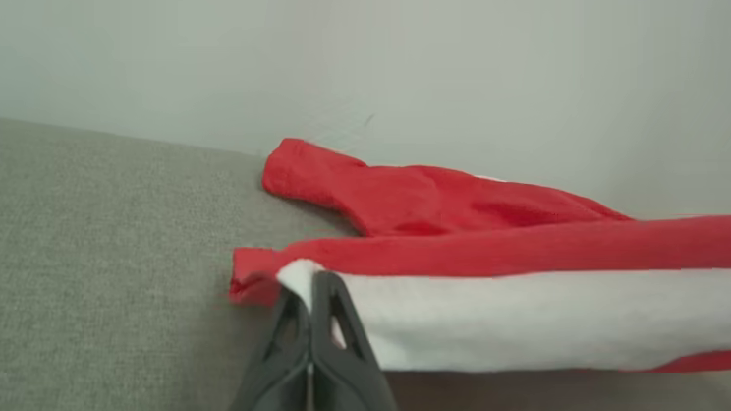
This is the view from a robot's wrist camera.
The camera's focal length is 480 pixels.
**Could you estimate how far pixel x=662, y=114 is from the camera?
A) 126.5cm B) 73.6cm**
B)

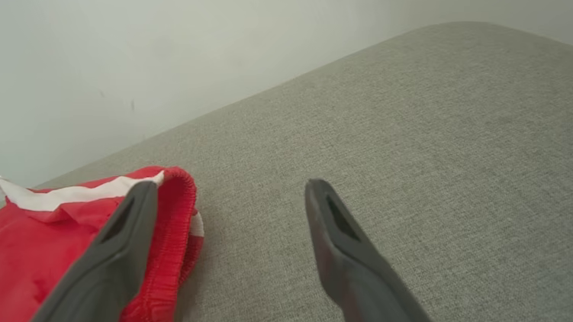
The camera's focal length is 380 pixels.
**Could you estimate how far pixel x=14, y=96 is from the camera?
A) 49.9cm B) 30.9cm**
A)

